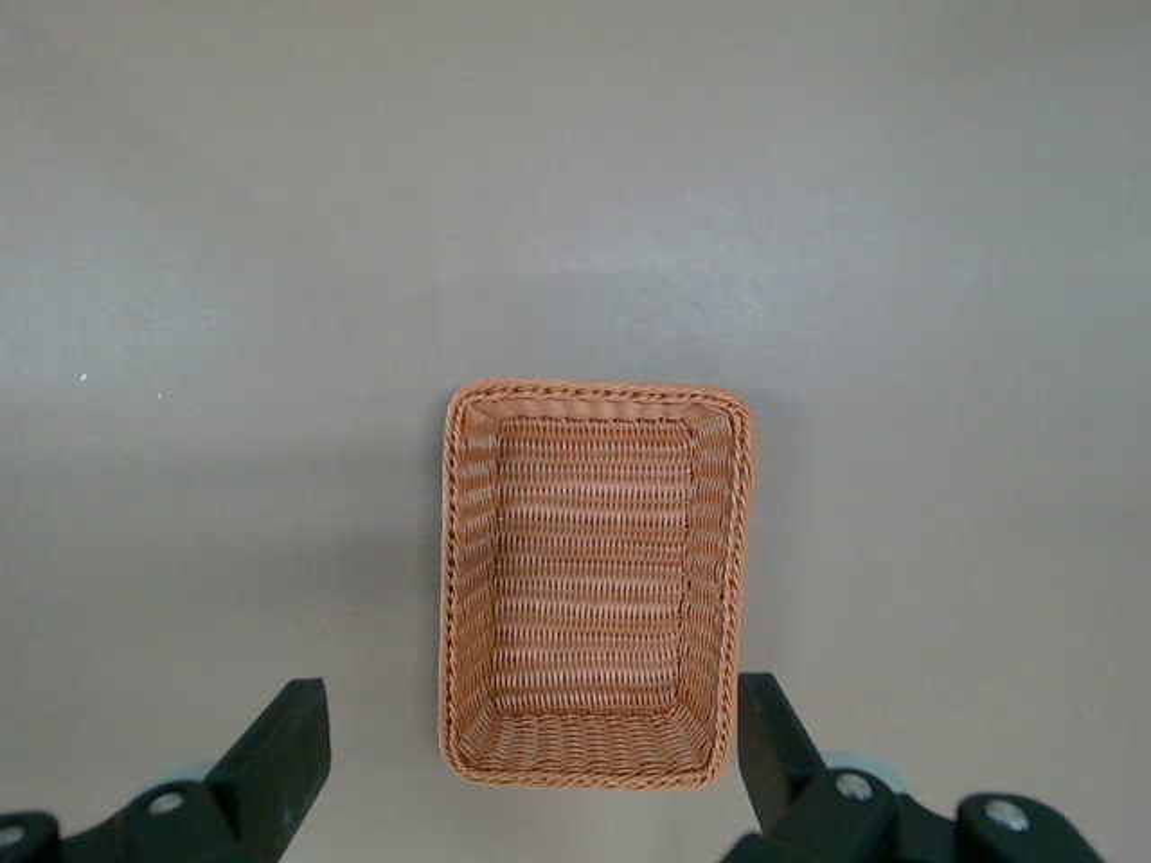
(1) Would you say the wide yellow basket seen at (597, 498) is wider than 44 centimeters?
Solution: no
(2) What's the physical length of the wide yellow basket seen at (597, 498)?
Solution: 33.8 centimeters.
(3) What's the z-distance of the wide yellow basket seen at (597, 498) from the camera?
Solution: Depth: 61.3 centimeters.
